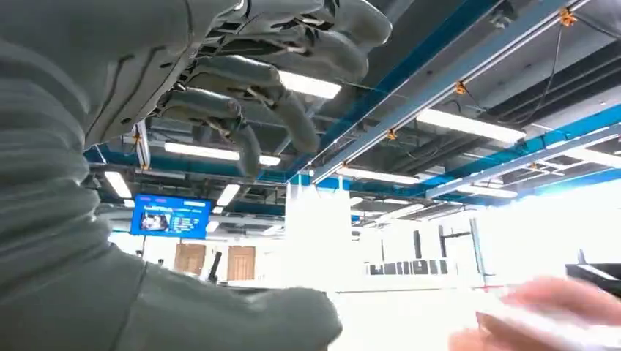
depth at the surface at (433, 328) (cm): 30.8
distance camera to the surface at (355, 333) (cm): 28.4
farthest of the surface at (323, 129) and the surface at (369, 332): surface at (323, 129)
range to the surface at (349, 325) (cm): 28.5
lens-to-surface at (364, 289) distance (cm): 30.5
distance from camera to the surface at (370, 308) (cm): 29.9
